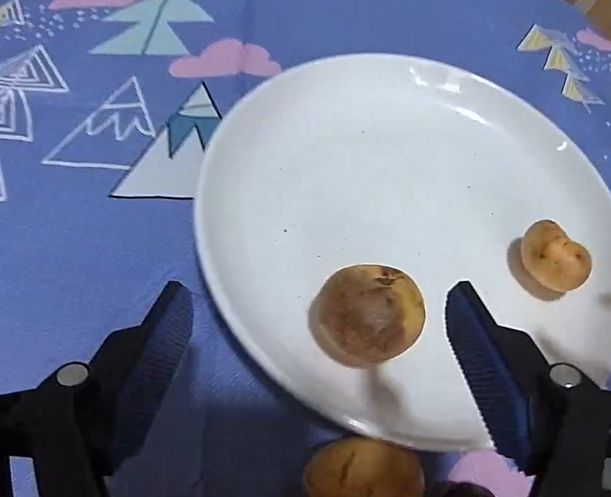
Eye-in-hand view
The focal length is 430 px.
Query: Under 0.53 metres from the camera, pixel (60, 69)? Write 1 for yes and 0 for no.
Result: 1
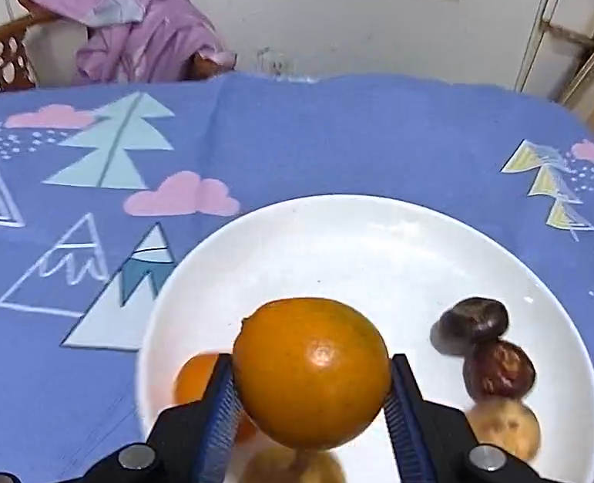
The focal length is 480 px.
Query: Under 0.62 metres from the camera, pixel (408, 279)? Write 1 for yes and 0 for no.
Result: 1
